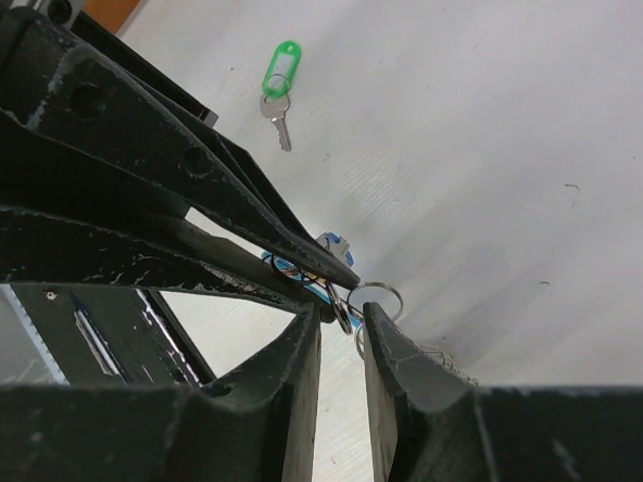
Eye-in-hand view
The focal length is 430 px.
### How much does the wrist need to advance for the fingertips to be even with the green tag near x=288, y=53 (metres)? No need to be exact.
0.26 m.

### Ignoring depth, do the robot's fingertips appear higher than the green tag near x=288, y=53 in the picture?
No.

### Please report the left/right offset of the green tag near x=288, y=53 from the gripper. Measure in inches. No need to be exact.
Maybe 2 in to the left.

